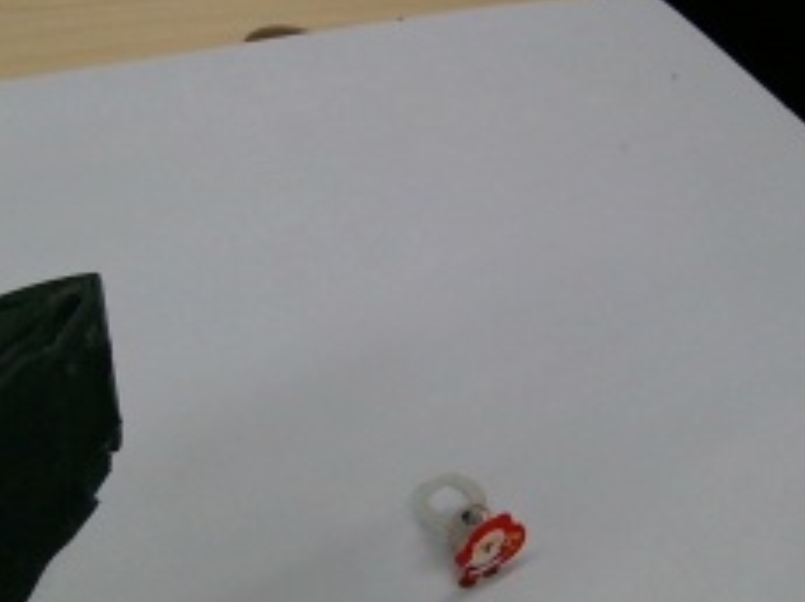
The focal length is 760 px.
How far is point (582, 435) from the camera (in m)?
0.269
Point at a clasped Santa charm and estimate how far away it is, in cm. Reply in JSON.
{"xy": [488, 537], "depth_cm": 21.8}
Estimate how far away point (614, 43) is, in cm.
44.2
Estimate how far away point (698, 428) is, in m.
0.283
